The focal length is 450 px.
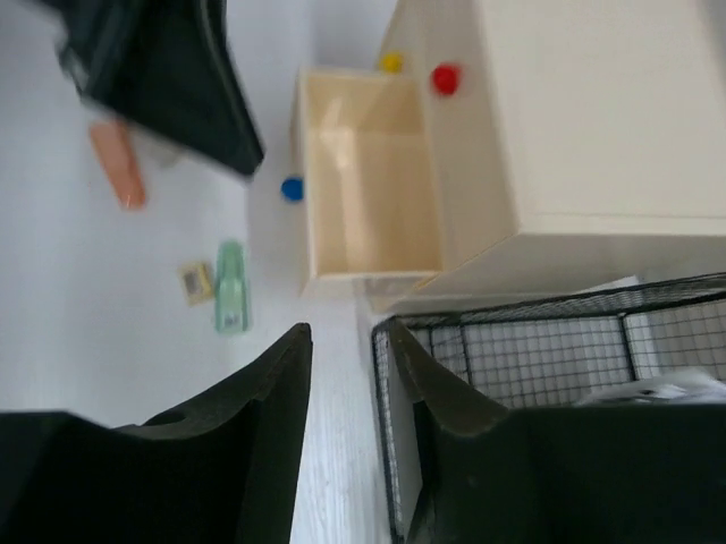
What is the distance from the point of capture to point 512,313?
0.43 metres

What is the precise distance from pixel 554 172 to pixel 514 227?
1.52 inches

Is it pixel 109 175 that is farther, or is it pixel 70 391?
pixel 109 175

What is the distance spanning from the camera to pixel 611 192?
0.23 metres

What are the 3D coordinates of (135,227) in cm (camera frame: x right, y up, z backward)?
(-20.2, 4.2, -39.1)

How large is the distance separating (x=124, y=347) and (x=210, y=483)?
36.3 cm

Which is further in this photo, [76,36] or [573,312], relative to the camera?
[573,312]

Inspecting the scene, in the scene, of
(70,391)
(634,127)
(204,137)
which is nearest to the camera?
(204,137)

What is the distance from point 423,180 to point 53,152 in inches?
12.66

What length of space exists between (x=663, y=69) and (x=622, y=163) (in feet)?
0.26

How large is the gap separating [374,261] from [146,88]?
198 millimetres

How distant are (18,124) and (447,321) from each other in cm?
41.8

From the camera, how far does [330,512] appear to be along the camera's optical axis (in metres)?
0.38

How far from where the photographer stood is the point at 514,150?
0.22 metres

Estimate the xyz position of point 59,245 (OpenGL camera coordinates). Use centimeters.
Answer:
(-25.6, 2.5, -37.1)

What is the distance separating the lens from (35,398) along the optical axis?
340mm

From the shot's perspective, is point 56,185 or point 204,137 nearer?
point 204,137

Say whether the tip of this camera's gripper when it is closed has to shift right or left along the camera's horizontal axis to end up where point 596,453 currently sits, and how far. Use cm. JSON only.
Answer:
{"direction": "right", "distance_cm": 2.2}

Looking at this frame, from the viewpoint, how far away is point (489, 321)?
1.485 feet

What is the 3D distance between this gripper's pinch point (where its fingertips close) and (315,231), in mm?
132

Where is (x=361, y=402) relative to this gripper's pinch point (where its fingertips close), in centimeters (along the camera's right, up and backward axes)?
(0.2, -9.7, -25.9)

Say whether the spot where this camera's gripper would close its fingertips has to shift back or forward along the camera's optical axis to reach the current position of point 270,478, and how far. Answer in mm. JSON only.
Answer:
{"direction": "back", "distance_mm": 68}

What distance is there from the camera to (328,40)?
493 mm

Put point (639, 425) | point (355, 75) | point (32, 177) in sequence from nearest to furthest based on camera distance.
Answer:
point (639, 425) → point (355, 75) → point (32, 177)

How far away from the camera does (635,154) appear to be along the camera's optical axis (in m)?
0.24

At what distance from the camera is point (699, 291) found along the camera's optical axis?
39.1 cm

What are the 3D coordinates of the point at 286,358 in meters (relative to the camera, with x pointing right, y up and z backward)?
(-0.019, -0.020, -0.110)
